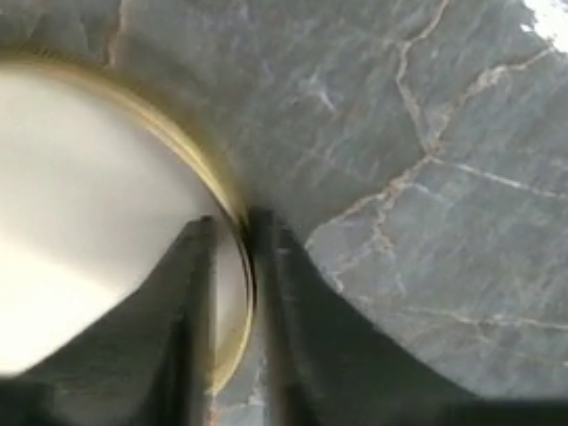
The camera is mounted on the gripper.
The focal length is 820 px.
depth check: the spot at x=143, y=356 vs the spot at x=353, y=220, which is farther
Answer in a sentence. Of the spot at x=143, y=356 and the spot at x=353, y=220, the camera is farther from the spot at x=353, y=220.
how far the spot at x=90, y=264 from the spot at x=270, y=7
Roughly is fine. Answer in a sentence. Measured point to point, the spot at x=90, y=264 and the spot at x=270, y=7 are 6 cm apart.
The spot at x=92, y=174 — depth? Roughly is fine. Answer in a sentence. Seen from the camera, the spot at x=92, y=174 lies at a depth of 15 cm.
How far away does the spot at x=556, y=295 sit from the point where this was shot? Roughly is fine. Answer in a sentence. The estimated depth of the spot at x=556, y=295 from the camera is 15 cm.
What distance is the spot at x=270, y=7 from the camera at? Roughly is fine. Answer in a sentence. The camera is separated from the spot at x=270, y=7 by 13 cm.
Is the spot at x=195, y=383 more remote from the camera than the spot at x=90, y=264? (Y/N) N
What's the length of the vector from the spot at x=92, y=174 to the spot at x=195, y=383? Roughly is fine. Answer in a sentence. The actual distance between the spot at x=92, y=174 and the spot at x=195, y=383 is close to 5 cm.
